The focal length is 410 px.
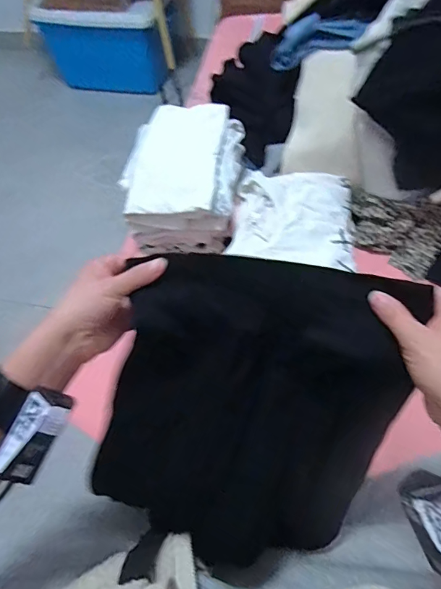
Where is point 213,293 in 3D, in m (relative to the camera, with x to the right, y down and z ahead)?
(-0.007, -0.001, 0.385)

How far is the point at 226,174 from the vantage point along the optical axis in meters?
0.744

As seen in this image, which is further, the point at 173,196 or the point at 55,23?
the point at 55,23

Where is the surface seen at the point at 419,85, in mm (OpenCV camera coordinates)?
(321, -337, 664)

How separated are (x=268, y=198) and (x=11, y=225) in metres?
1.479

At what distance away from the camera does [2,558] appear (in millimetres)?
466

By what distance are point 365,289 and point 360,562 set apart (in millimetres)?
287

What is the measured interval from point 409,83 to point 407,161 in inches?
4.85

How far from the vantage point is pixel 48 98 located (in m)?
1.943

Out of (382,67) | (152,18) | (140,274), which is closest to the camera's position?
(140,274)

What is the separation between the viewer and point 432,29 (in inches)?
24.60

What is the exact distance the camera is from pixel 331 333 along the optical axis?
0.370 metres

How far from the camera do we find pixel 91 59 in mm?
1888

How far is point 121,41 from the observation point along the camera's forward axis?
183.4 centimetres

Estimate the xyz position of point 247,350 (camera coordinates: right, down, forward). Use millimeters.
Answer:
(26, 54, 398)

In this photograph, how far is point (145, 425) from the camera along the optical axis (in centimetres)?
40.7

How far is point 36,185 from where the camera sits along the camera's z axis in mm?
1856

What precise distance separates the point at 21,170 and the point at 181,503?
6.008 feet

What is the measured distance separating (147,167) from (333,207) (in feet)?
1.180

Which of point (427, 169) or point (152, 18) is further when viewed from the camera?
point (152, 18)

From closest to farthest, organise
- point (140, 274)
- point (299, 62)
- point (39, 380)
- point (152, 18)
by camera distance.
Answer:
point (39, 380), point (140, 274), point (299, 62), point (152, 18)

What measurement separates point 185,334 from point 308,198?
1.624 ft

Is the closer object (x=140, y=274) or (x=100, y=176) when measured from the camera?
(x=140, y=274)
